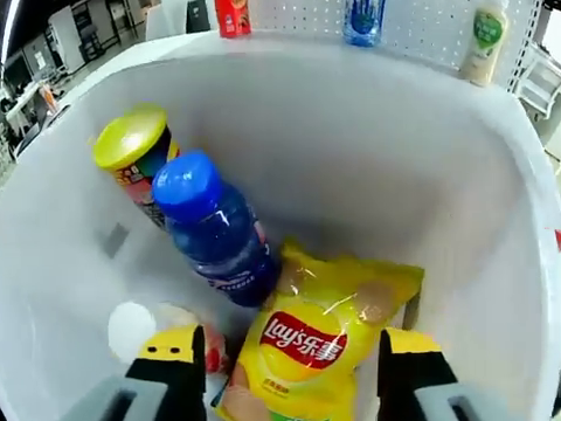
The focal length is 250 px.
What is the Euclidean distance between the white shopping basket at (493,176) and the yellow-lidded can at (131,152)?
approx. 24 cm

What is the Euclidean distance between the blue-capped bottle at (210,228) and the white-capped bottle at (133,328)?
approx. 8 cm

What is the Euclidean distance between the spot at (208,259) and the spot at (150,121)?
approx. 11 cm

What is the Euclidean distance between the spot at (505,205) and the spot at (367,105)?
approx. 11 cm

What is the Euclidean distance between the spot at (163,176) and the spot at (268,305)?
approx. 13 cm

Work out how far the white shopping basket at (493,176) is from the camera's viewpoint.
approx. 11 cm

